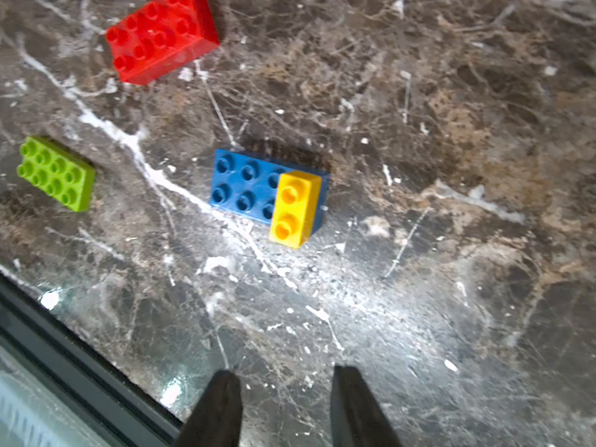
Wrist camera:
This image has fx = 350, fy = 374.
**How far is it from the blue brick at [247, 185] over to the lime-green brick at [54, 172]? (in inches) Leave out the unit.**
6.5

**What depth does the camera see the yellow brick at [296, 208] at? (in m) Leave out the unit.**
0.166

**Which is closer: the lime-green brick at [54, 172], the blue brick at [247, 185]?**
blue brick

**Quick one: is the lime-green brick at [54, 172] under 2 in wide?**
yes

